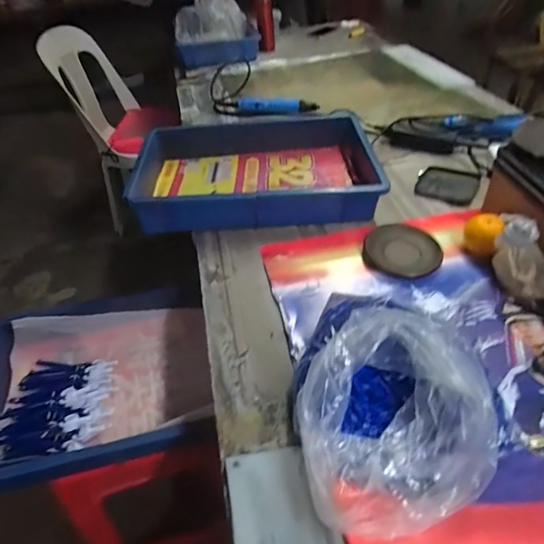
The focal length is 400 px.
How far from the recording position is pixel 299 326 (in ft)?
1.775

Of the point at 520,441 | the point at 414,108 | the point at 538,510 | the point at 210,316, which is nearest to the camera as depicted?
the point at 538,510

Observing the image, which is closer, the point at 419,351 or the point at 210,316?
the point at 419,351

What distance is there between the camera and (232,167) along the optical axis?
863 mm

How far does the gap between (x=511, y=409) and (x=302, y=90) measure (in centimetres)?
101.9

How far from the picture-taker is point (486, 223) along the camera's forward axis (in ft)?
1.968

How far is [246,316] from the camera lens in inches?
21.89

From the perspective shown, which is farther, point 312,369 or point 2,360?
point 2,360

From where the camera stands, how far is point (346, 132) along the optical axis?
0.854m

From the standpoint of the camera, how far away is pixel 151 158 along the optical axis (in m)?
0.804

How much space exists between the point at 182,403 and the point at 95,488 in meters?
0.170

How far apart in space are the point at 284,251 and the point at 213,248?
0.118 metres

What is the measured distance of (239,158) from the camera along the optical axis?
0.882 metres

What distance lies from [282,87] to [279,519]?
3.758 ft

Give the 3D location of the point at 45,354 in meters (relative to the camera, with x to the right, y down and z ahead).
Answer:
(-0.409, 0.148, 0.730)

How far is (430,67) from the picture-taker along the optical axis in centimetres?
138.9

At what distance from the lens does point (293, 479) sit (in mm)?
384

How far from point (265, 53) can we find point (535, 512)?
62.80 inches

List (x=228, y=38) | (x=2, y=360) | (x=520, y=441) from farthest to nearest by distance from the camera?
(x=228, y=38) > (x=2, y=360) > (x=520, y=441)

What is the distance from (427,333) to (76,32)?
186.3 cm

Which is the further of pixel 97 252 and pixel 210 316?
pixel 97 252

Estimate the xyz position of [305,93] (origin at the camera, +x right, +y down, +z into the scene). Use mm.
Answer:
(96, -517, 1168)

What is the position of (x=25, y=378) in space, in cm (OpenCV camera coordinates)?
(-42.1, 18.1, 69.1)
